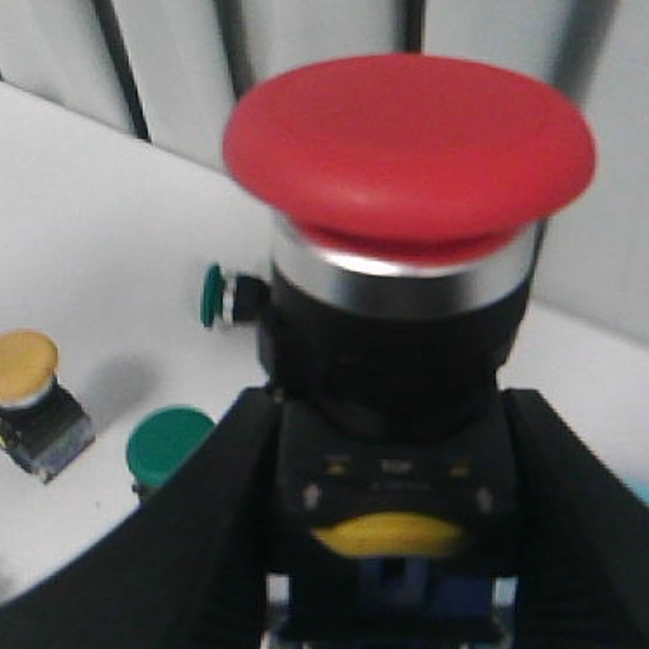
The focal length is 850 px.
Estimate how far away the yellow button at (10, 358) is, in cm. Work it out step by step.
Actual span ~ 3.0 cm
Endpoints: (2, 336), (25, 398)
Apparent span = sqrt((25 - 2)**2 + (398 - 336)**2) = 66 px
Distance from the camera = focal length * actual span / apparent span = 850 * 3.0 / 66 = 38.6 cm
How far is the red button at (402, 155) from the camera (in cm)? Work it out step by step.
Actual span ~ 3.9 cm
Endpoints: (225, 155), (594, 155)
Apparent span = 594 - 225 = 369 px
Distance from the camera = focal length * actual span / apparent span = 850 * 3.9 / 369 = 9.0 cm
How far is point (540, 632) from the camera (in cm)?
6.2
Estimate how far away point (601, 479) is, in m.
0.092
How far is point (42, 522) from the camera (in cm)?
41.0
